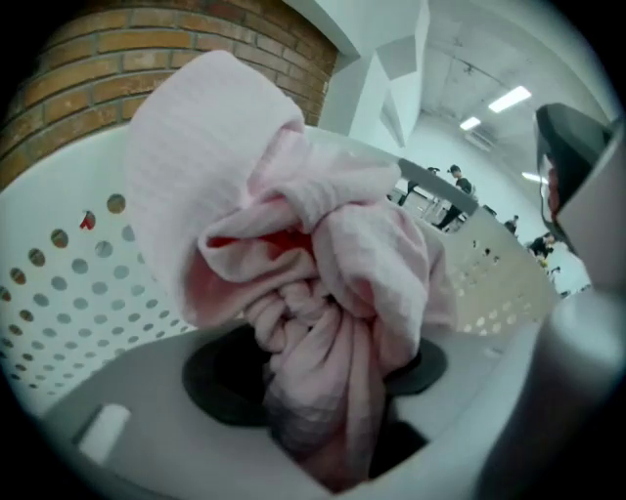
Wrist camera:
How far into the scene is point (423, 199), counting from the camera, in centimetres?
Roughly 402.6 cm

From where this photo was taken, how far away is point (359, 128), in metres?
Roughly 0.685 m

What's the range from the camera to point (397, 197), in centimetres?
Roughly 105.7 cm

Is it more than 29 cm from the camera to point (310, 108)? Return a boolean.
True

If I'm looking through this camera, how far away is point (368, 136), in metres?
Roughly 0.831 m

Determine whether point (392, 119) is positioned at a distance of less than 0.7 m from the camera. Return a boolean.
False

